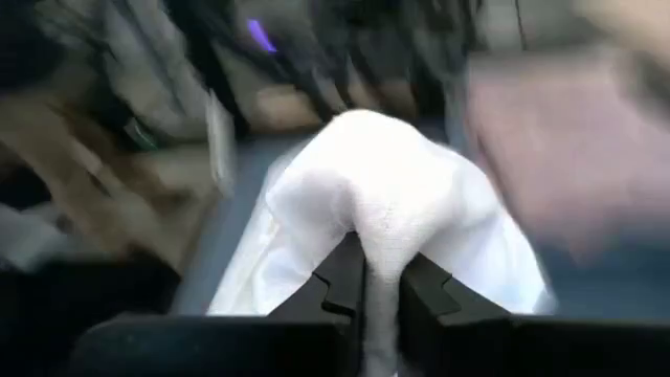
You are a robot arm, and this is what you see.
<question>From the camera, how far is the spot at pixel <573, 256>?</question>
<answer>Roughly 390 millimeters</answer>
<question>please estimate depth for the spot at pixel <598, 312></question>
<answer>Roughly 367 millimeters</answer>
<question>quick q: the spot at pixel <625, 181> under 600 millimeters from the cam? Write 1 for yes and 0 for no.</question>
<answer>1</answer>
